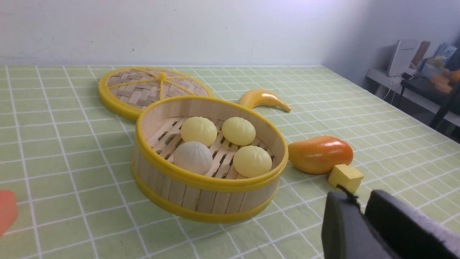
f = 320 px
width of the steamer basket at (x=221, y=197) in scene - 19.7 centimeters.
